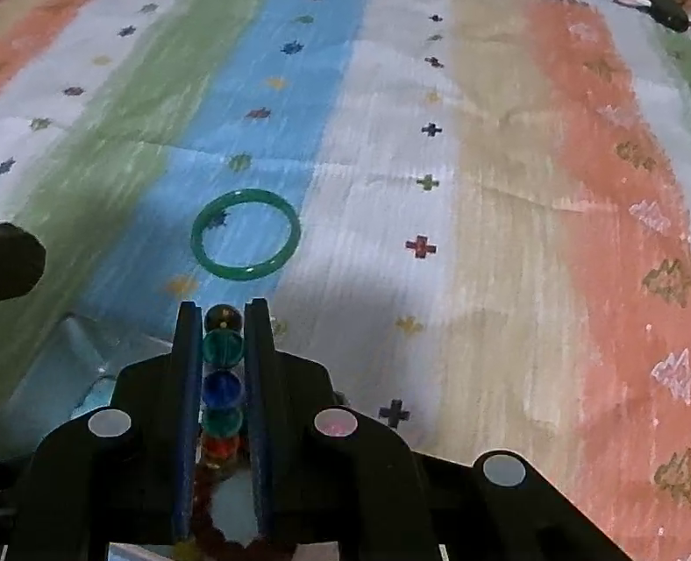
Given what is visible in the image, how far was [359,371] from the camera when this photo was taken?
0.973 feet

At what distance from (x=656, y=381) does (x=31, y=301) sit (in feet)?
1.302

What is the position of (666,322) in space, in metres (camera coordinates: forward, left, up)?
(0.322, -0.221, -0.037)

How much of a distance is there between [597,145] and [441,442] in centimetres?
29.5

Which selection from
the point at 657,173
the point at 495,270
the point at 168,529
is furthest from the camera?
the point at 657,173

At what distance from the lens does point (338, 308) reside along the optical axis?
0.319 m

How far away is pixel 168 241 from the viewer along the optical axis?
0.344 m

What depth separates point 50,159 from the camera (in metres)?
0.378

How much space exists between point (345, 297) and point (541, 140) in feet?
0.741

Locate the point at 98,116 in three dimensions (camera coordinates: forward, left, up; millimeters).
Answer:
(416, 212, 140)

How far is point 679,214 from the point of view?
1.249 feet

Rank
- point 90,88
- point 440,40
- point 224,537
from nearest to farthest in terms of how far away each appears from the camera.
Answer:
1. point 224,537
2. point 90,88
3. point 440,40

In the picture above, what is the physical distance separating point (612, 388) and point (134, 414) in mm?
294

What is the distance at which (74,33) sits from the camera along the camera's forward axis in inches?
19.70

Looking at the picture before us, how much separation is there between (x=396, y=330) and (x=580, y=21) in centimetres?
49.2

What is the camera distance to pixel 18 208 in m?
0.342

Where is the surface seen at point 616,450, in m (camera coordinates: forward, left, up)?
(0.272, -0.159, -0.101)

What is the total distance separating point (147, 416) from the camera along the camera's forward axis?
82mm

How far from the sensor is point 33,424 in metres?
0.220

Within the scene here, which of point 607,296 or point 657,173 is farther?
point 657,173

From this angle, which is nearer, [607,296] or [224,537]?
[224,537]

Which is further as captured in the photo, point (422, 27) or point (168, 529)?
point (422, 27)

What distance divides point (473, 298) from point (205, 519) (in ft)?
0.646
